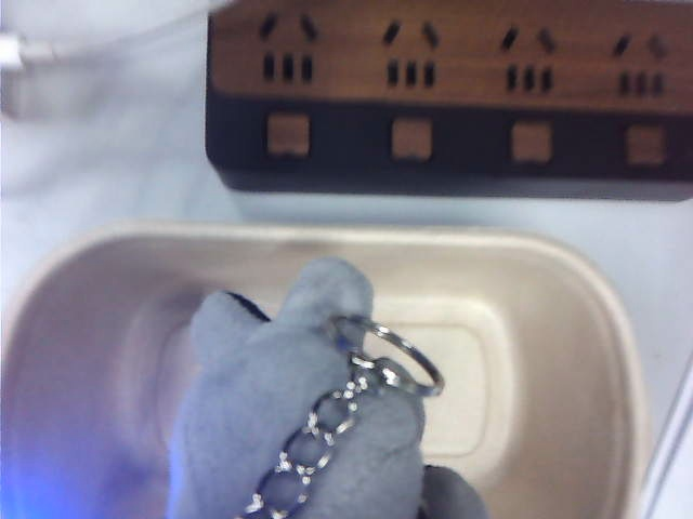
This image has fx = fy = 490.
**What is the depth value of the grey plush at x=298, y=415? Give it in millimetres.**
Close to 81 mm.

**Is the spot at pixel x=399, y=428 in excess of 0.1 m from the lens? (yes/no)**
No.

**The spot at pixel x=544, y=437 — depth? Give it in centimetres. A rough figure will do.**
I'd estimate 18 cm.

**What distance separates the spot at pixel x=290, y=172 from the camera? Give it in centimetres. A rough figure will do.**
Depth: 17 cm.

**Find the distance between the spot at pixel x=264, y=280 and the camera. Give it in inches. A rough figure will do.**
It's about 7 in away.

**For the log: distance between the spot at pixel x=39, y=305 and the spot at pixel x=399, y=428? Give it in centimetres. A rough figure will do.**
I get 11 cm.

